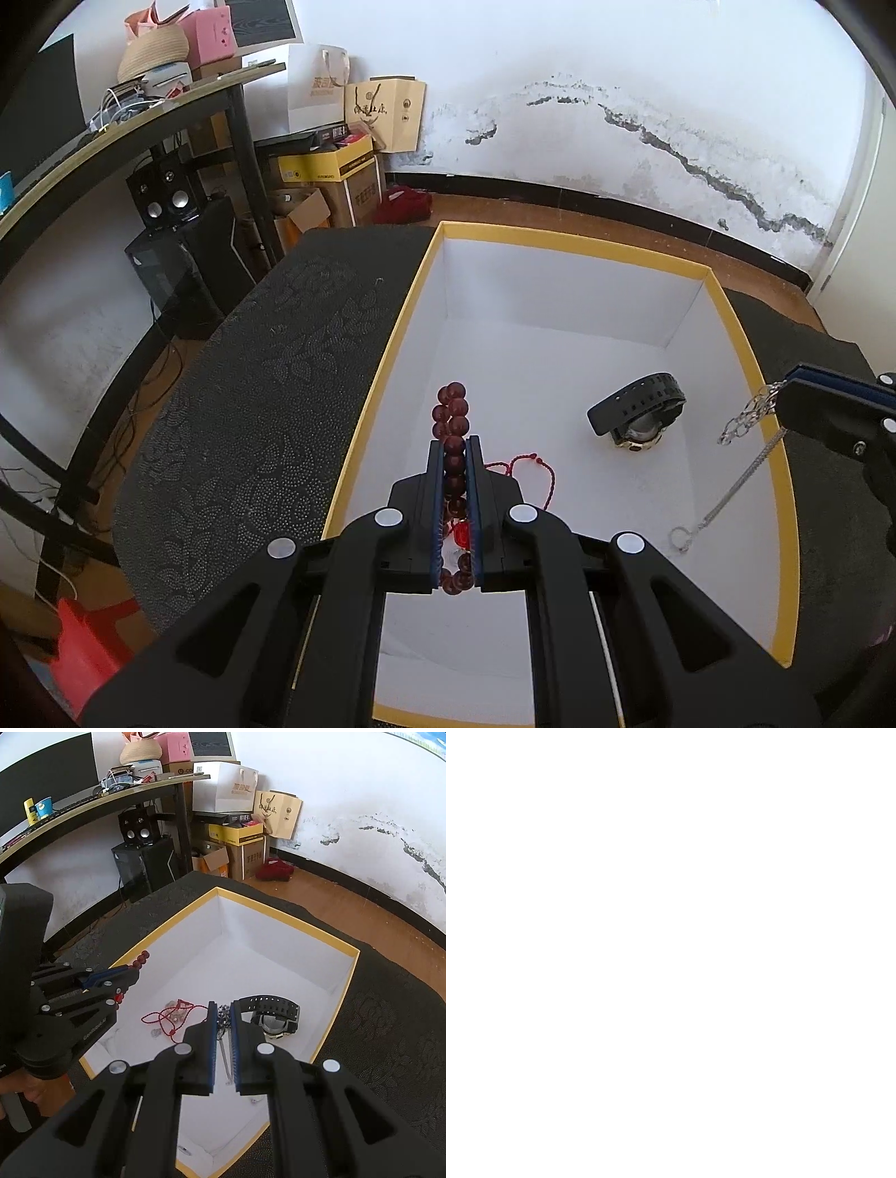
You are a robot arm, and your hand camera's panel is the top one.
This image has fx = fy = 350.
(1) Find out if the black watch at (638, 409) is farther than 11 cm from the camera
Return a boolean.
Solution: True
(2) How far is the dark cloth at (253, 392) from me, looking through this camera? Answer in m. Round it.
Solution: 0.29 m
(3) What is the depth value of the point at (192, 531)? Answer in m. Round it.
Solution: 0.20 m
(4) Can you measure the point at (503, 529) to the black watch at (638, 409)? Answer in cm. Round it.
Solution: 17 cm
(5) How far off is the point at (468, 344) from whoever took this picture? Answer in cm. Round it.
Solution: 31 cm
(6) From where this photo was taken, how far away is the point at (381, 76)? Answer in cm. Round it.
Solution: 108 cm
